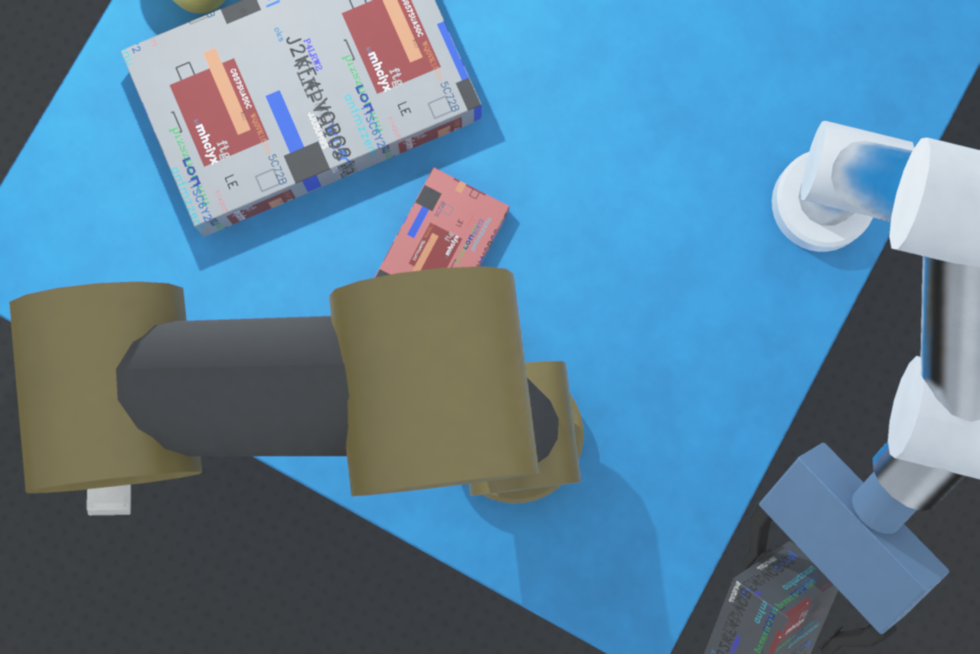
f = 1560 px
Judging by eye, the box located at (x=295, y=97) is 1.5 m from the camera.
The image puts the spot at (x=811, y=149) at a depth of 1.5 m.
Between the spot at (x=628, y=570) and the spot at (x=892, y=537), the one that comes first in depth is the spot at (x=892, y=537).
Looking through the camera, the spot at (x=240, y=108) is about 1.5 m away.
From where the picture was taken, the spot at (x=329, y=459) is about 1.6 m away.
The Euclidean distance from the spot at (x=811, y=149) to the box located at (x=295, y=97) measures 0.5 m.
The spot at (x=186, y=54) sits 1.5 m from the camera.
